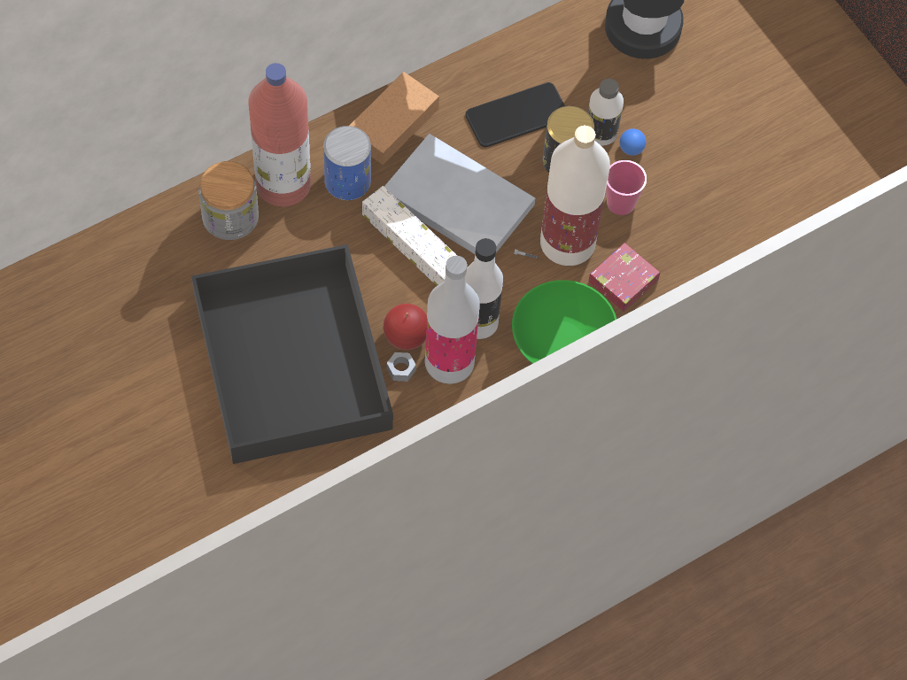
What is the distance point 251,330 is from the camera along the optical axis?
10.900 feet

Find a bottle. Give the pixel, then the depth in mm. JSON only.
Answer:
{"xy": [606, 111], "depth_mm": 3420}

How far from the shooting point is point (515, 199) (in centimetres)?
342.3

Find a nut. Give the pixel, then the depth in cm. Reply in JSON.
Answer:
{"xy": [401, 359], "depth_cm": 330.0}

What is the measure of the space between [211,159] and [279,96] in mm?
876

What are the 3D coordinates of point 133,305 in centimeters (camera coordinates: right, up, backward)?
(-49.4, 5.4, -333.9)

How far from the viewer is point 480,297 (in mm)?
3216

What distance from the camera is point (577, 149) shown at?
124.26 inches

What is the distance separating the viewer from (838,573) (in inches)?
159.60

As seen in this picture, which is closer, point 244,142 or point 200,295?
point 200,295

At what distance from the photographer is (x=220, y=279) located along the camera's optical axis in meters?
3.322

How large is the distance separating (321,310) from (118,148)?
704 millimetres

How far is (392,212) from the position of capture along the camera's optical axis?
3.383 meters

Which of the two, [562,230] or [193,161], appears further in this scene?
[193,161]

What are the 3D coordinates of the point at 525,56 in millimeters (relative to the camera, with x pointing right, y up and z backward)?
(119, 469, -3579)

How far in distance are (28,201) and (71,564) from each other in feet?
3.009

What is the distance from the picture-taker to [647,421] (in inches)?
128.05

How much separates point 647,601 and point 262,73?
3.940 ft

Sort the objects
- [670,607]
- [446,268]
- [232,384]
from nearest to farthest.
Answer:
[446,268] → [232,384] → [670,607]
